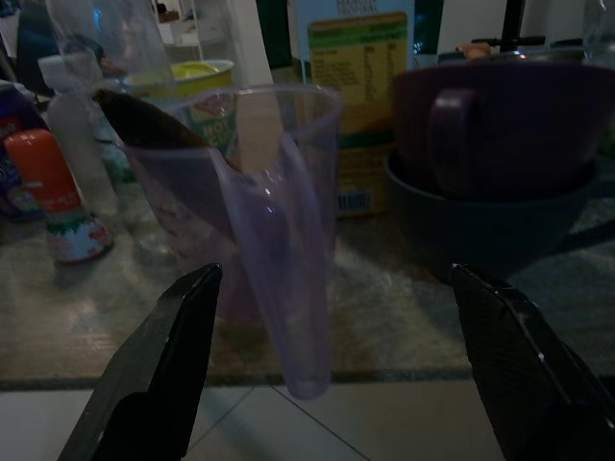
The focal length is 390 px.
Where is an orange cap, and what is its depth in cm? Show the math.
Position in the image: (33, 149)
Edges: (24, 132), (63, 209)
Size in pixels = √((63 − 24)² + (209 − 132)²) = 86 px
Real size ≈ 5.5 cm
Depth = focal length × real size / size in pixels = 390 × 5.5 / 86 = 24.9 cm
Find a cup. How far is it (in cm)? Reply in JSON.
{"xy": [496, 237], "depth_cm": 18.0}
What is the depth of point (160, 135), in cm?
16.2
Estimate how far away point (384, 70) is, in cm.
24.7
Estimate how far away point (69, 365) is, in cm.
20.4
